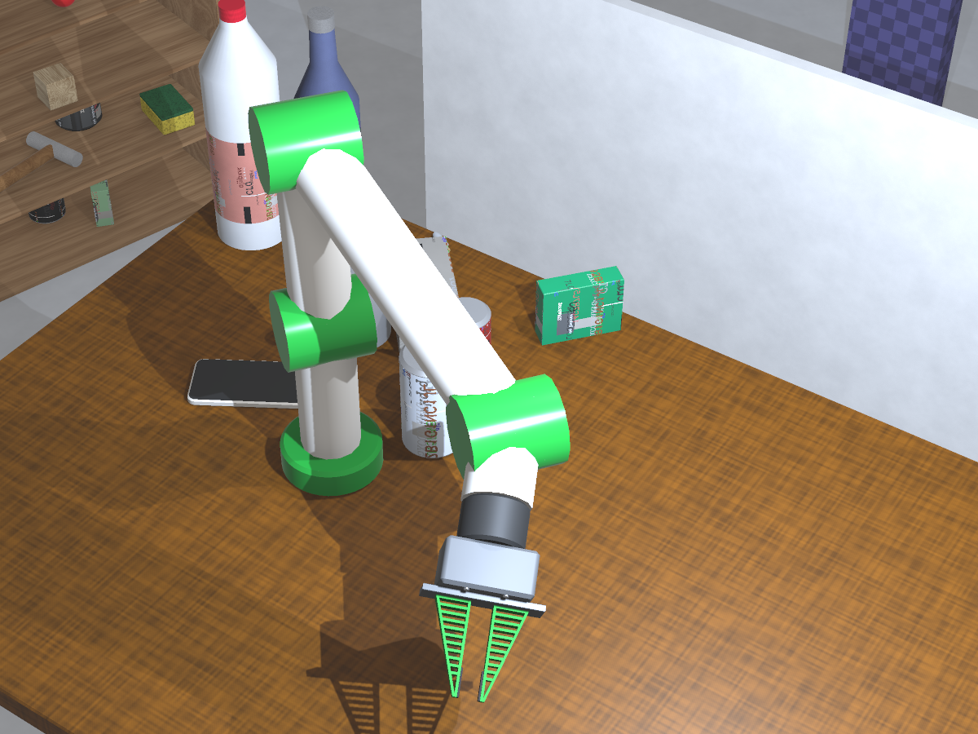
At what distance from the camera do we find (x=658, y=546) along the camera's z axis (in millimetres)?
1881

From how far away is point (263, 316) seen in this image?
2.146m

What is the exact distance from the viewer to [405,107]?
144.10 inches

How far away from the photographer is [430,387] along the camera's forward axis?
6.239ft

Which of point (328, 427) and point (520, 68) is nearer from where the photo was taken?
point (328, 427)

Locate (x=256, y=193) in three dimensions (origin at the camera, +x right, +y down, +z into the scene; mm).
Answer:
(-272, -202, 2184)

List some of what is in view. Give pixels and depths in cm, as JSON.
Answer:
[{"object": "box", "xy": [579, 305], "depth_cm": 208.6}, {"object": "bottle", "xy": [226, 103], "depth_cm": 210.0}]

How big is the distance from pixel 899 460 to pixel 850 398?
558mm

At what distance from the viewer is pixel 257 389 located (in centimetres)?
204.1

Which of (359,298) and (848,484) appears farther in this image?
(848,484)

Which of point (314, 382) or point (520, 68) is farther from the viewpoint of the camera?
point (520, 68)

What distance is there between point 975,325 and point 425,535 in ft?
2.741

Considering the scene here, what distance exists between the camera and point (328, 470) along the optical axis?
191.0 centimetres

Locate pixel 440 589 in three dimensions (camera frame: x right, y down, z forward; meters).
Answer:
(-0.041, 0.187, 1.573)

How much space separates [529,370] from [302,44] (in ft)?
6.302

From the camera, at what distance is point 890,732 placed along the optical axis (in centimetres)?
171.0

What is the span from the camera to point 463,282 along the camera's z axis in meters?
2.194

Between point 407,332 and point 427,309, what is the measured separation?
1.12 inches
